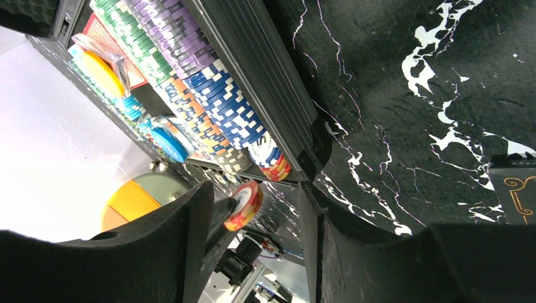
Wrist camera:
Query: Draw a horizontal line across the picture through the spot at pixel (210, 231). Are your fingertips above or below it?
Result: The fingertips appear above the spot at pixel (210, 231) in the picture.
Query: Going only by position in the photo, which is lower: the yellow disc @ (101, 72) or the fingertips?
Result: The fingertips are lower in the photo.
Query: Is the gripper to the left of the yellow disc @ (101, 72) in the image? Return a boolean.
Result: false
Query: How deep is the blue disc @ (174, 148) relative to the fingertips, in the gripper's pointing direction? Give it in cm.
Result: 11.7 centimetres along the approach axis.
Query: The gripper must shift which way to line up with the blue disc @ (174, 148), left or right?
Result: Pretty sure it's left.
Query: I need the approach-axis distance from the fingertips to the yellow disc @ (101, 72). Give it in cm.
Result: Still 14.4 centimetres.
